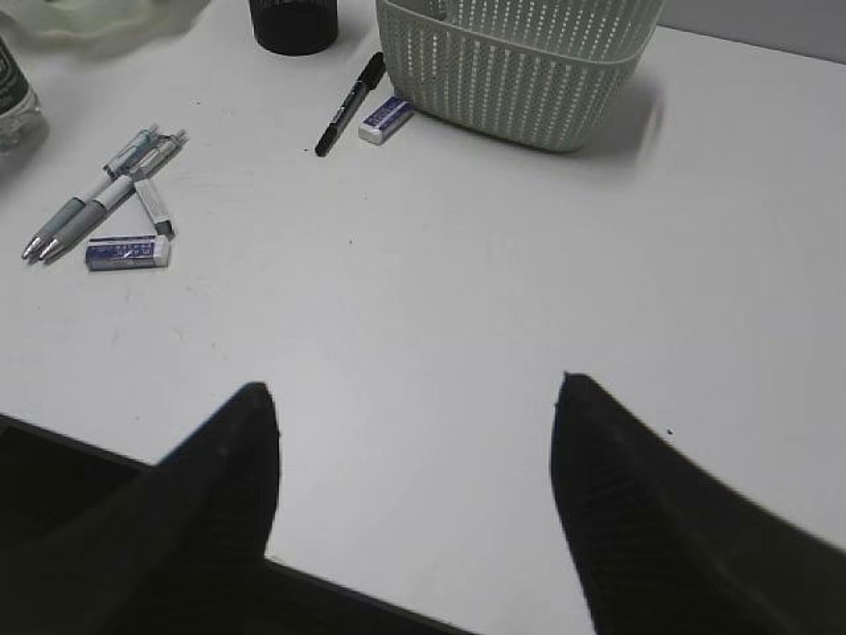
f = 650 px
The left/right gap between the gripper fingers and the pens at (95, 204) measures 0.215 metres to the left.
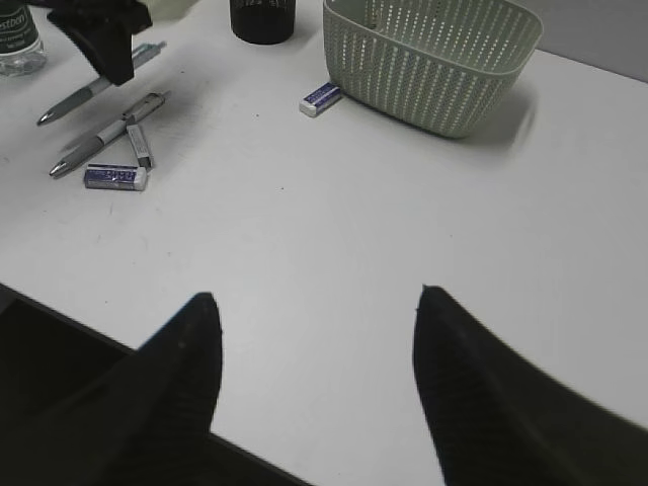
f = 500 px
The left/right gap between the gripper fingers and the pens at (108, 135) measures 0.190 metres to the left.
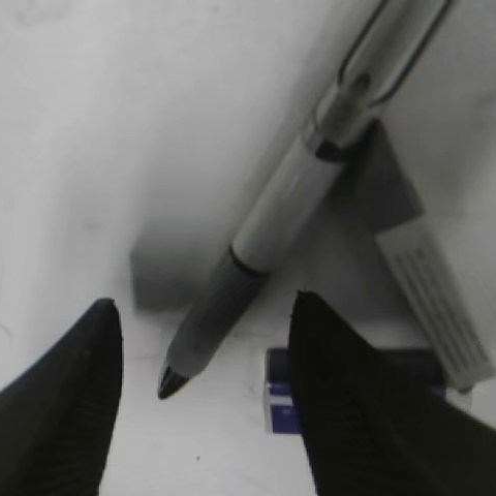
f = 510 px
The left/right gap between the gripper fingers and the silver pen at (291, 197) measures 0.018 metres to the right.
